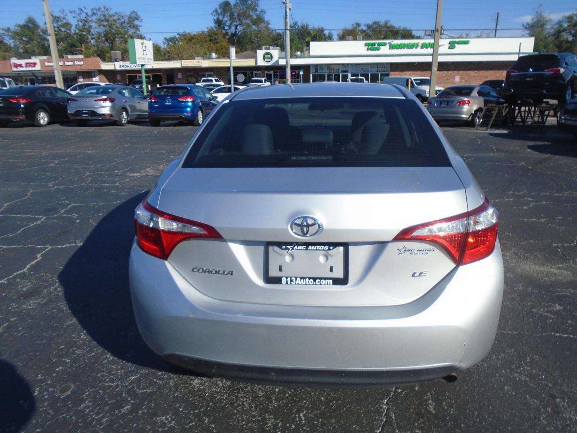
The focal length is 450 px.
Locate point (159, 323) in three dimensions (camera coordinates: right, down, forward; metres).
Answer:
(-0.61, 0.50, 2.14)

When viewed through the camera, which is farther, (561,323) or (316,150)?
(561,323)

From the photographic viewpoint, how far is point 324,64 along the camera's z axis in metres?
45.4

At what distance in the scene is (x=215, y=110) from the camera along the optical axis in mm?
3088

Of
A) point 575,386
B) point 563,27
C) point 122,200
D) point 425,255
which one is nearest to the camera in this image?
point 425,255

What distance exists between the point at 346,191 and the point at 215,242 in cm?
64

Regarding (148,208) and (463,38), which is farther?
(463,38)

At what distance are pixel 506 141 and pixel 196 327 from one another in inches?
486

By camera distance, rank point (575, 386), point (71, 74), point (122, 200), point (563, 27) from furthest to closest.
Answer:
point (563, 27)
point (71, 74)
point (122, 200)
point (575, 386)

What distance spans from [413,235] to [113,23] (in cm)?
8769

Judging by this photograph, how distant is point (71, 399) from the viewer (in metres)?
2.55

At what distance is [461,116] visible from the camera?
15.5 m

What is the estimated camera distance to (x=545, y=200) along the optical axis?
641cm

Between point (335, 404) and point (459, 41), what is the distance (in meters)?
47.2

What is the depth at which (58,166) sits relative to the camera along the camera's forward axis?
9.12 m

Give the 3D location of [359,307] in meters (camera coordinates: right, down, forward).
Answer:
(0.32, 0.41, 2.02)

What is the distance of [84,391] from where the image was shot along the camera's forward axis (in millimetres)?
2613

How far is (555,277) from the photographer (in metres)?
4.00

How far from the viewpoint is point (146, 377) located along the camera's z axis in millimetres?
2742

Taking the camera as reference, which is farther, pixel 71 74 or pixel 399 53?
pixel 71 74

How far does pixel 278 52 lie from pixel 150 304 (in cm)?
4638

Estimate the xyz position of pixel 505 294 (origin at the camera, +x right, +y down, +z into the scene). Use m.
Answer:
(1.76, 0.64, 3.68)

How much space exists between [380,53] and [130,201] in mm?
42131
